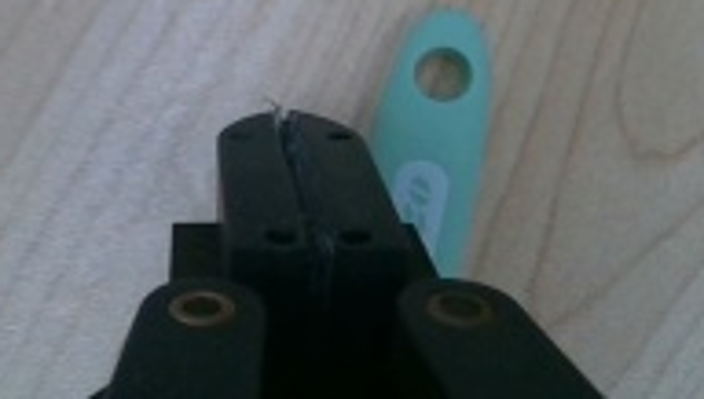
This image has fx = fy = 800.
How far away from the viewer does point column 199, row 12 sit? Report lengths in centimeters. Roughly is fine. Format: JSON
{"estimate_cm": 11}
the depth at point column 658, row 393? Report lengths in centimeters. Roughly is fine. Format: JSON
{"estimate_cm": 12}
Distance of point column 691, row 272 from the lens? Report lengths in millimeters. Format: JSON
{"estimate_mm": 119}
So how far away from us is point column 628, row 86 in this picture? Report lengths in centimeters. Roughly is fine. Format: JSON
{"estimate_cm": 12}
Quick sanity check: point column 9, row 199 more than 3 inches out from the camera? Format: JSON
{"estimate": true}
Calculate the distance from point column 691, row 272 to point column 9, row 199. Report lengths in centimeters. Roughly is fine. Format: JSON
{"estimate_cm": 10}
